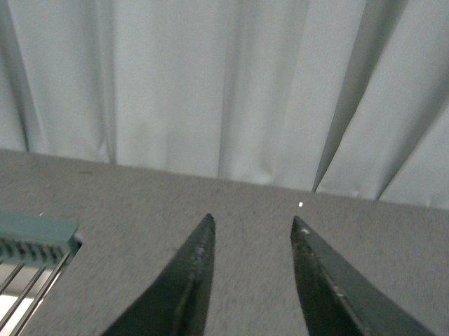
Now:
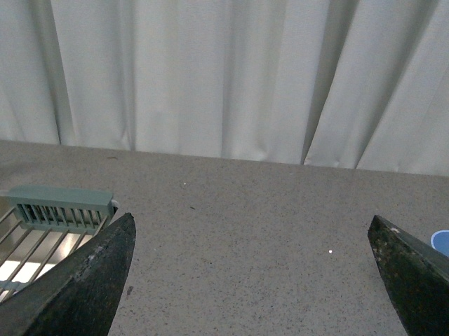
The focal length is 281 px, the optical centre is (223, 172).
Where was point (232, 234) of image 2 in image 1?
[223, 293]
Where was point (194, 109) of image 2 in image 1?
[186, 120]
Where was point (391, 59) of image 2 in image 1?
[440, 71]
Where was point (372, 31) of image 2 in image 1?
[422, 34]
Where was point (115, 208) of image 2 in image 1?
[79, 244]
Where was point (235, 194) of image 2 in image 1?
[231, 232]
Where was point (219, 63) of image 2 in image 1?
[219, 65]
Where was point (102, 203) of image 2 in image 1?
[61, 238]
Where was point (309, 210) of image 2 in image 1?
hidden
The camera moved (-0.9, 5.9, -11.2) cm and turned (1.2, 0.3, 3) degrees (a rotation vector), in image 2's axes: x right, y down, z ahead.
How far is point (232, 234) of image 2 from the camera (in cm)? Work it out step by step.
Match in image 1: (223, 293)
Lens distortion: small
Without the rotation = (223, 293) rotated by (-1.2, -0.3, -3) degrees = (228, 300)
Parallax in y = 300 - 234 = 66 px
Pixels from centre = 300 - 172 = 128 px
Depth = (focal length · move down - pixels from centre · move ahead) / parallax = (281 · 5.9 - 128 · (-11.2)) / 66 = (1657.9 - (-1433.6)) / 66 = 3091.5 / 66 = 46.8 cm
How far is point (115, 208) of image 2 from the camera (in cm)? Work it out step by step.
Match in image 1: (79, 244)
Lens distortion: small
Without the rotation = (79, 244) rotated by (-1.2, -0.3, -3) degrees = (80, 258)
Parallax in y = 258 - 208 = 50 px
Pixels from centre = 258 - 172 = 86 px
Depth = (focal length · move down - pixels from centre · move ahead) / parallax = (281 · 5.9 - 86 · (-11.2)) / 50 = (1657.9 - (-963.2)) / 50 = 2621.1 / 50 = 52.4 cm
